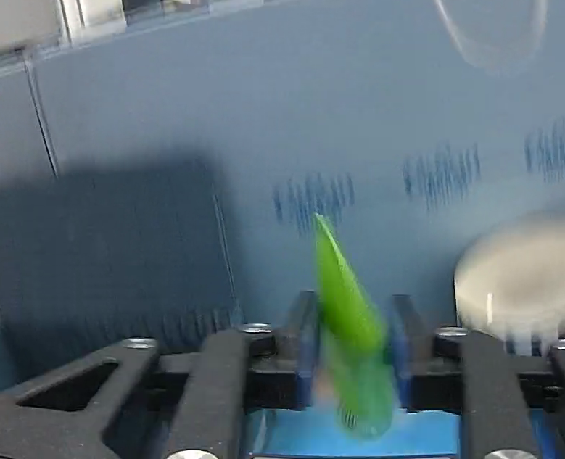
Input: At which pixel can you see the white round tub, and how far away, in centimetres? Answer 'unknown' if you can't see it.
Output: column 537, row 284, 31.6 centimeters
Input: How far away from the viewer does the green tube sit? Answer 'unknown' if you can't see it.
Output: roughly 11.5 centimeters
